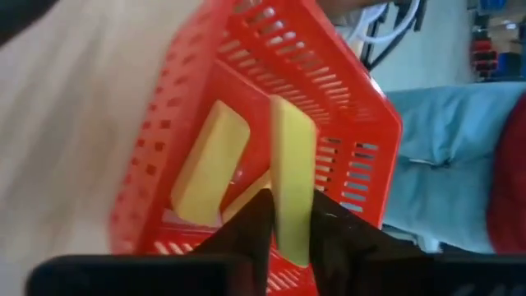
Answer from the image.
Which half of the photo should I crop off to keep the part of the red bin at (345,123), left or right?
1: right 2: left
2

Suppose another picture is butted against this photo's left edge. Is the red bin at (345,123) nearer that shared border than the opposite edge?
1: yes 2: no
2

